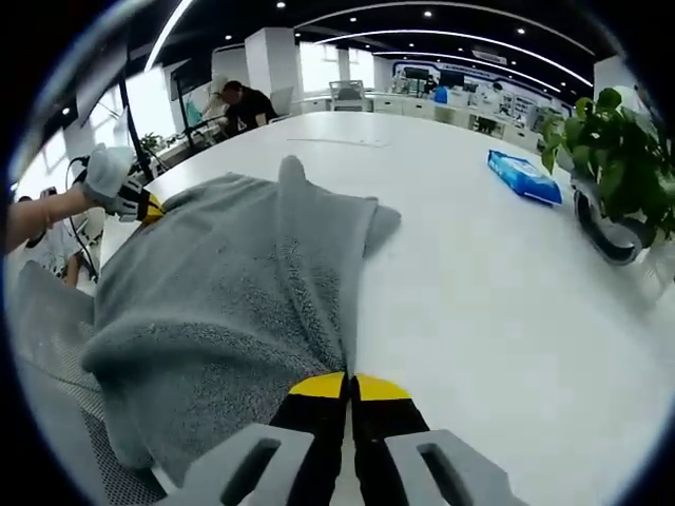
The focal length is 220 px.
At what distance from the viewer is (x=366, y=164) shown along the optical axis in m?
0.35

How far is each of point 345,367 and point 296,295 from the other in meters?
0.06

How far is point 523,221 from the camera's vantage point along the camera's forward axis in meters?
0.23

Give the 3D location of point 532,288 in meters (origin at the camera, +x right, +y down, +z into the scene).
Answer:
(0.174, 0.018, 0.153)

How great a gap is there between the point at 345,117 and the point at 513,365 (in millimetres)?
1000

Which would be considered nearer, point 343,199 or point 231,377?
point 231,377

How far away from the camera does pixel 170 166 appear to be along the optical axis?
1490 mm

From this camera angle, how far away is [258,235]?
0.647ft

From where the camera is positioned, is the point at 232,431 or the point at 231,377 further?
the point at 231,377

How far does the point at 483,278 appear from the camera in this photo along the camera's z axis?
0.547ft

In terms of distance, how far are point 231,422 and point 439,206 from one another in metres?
0.29

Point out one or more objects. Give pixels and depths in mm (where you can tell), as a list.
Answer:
- person (245,105): 1591 mm
- potted plant (617,158)
- blue packet (524,177): 263 mm

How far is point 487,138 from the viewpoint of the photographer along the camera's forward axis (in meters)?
0.62

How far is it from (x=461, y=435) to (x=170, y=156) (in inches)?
99.91

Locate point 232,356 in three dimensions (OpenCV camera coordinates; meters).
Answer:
(-0.069, 0.054, 0.116)

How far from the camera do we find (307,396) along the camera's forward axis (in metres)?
0.08

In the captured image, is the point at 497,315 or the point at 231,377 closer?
the point at 231,377

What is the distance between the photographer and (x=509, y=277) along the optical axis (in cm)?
16.5
